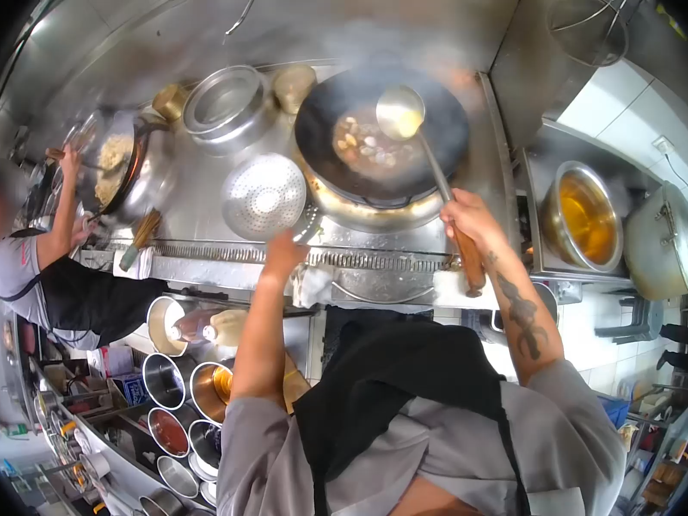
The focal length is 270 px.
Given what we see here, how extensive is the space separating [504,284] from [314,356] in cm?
120.0

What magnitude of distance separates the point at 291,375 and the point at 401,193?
2.447 feet

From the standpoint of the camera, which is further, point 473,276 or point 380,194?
point 380,194

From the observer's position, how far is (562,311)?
3.417ft

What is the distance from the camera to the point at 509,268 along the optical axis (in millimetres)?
331

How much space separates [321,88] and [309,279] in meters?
0.53

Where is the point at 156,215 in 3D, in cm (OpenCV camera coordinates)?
(-72.8, -16.6, 82.6)

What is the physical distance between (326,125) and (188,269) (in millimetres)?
604

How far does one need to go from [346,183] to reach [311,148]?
0.14 m

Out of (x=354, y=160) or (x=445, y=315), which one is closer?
(x=354, y=160)

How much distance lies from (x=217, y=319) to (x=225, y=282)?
0.19 m

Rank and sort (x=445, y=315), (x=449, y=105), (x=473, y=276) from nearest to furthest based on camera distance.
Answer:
(x=473, y=276) → (x=449, y=105) → (x=445, y=315)

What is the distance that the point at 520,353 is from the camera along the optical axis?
0.32m

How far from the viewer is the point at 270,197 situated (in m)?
0.76

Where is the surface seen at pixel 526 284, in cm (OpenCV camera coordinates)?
(26.9, 3.9, 32.2)

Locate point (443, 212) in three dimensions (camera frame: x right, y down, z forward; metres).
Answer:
(0.161, -0.075, 0.404)

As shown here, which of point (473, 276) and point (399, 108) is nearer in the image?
point (473, 276)

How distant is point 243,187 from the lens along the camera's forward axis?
747mm

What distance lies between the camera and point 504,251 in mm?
333

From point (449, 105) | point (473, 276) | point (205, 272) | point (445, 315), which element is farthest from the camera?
point (445, 315)

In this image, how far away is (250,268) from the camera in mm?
732

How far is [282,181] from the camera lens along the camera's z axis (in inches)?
29.66

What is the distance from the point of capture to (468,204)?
0.37m
